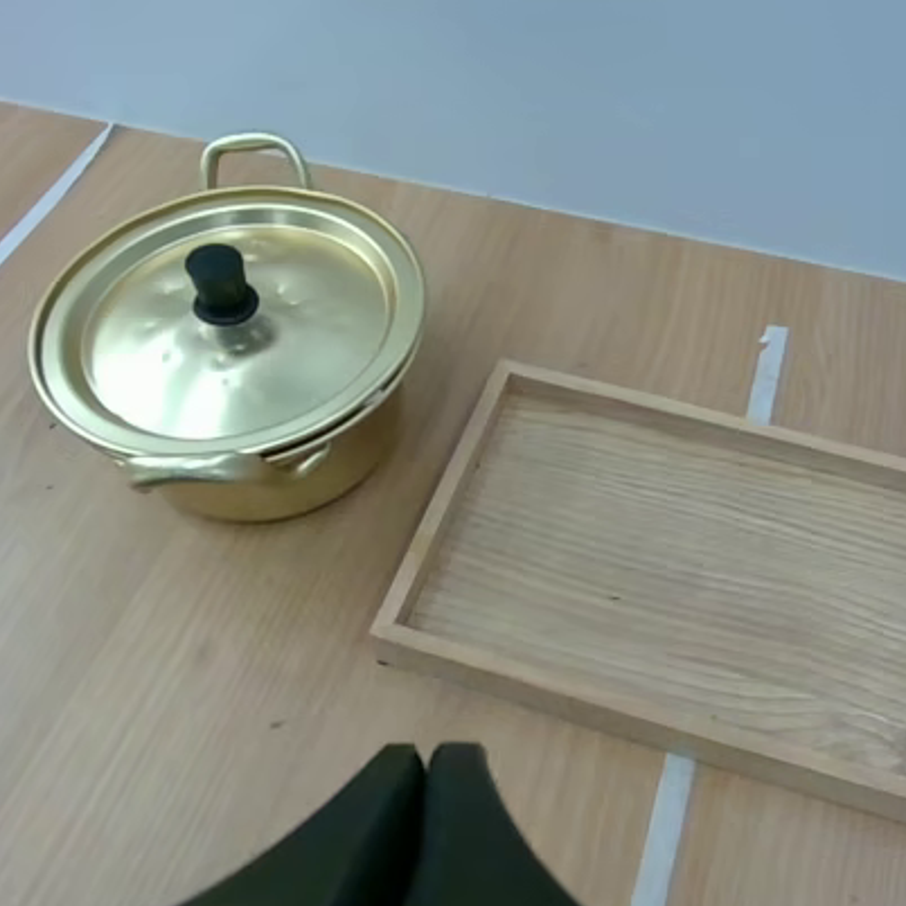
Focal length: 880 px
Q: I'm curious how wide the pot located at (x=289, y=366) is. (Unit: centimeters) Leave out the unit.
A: 16.9
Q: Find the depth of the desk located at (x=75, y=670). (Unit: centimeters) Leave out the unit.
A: 37.2
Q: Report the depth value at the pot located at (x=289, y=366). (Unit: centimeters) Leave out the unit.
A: 36.4
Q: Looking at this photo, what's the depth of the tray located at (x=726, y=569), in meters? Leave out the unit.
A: 0.388
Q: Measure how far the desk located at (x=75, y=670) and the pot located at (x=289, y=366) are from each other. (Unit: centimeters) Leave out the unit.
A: 16.0
